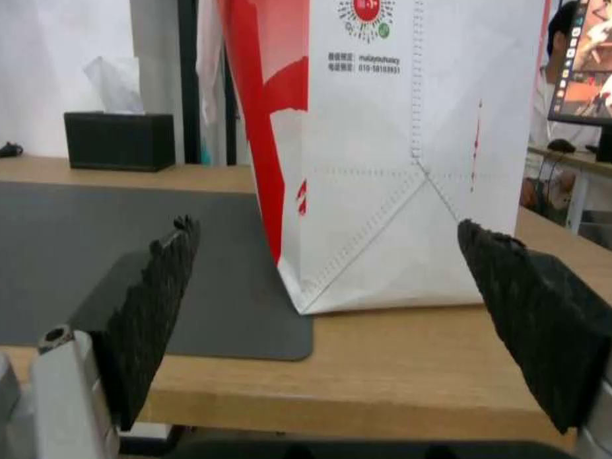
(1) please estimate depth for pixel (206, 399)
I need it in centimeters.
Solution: 20
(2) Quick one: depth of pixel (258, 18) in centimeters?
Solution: 24
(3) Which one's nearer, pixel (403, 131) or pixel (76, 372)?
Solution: pixel (76, 372)
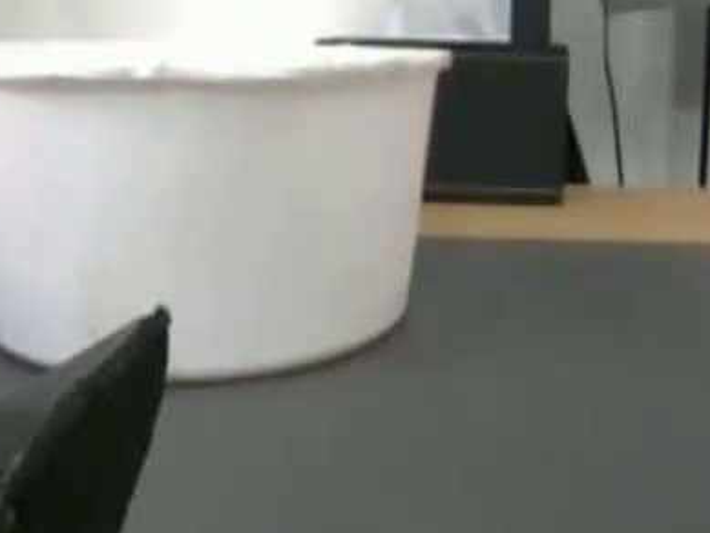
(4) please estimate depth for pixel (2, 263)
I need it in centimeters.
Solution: 35
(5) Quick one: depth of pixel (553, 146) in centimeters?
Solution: 69
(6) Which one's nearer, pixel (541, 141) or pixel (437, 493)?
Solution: pixel (437, 493)
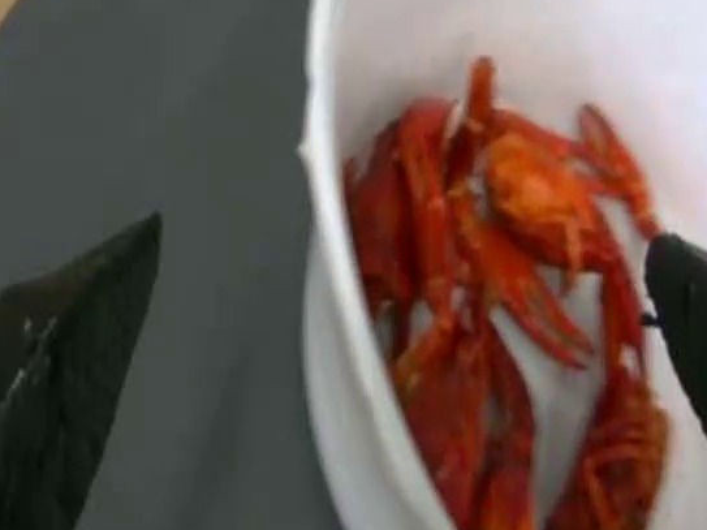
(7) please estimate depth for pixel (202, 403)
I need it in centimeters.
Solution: 20
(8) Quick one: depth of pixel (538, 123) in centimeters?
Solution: 25
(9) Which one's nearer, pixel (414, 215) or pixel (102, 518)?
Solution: pixel (102, 518)
